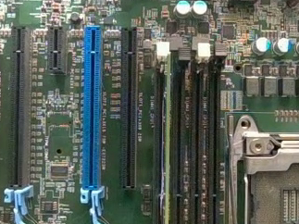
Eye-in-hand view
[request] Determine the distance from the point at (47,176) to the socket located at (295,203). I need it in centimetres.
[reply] about 14.5 cm
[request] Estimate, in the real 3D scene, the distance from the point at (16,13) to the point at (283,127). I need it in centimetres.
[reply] about 17.1 cm
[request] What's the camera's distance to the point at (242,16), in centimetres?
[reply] about 21.6 cm
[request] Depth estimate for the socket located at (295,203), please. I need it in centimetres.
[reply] about 21.2 cm
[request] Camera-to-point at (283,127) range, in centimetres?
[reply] about 21.5 cm
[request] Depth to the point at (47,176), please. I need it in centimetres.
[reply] about 21.1 cm
